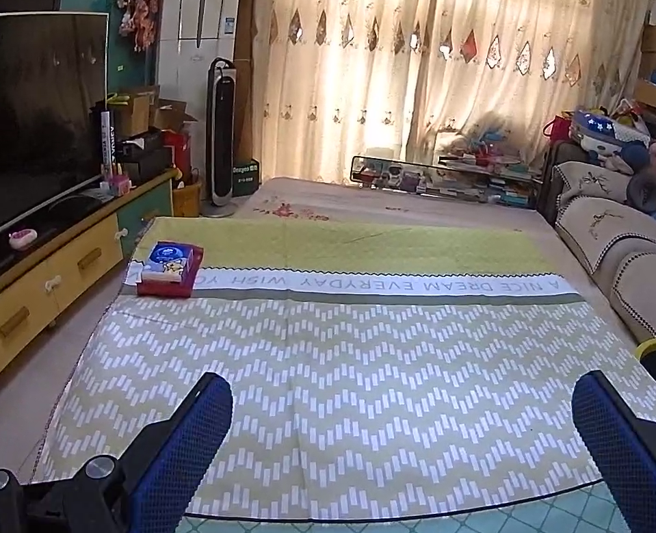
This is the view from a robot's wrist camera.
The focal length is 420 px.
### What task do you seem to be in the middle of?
Possibly spreading or folding a large cloth

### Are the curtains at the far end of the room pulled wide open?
No, they're closed.

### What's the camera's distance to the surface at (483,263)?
About 0.585 metres

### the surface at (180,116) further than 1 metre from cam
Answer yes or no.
Yes

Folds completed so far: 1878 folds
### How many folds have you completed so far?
I have completed 1878 folds so far.

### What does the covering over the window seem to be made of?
Fabric

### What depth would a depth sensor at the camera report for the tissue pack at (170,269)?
About 0.478 metres

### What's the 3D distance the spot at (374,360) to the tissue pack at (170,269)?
About 0.260 metres

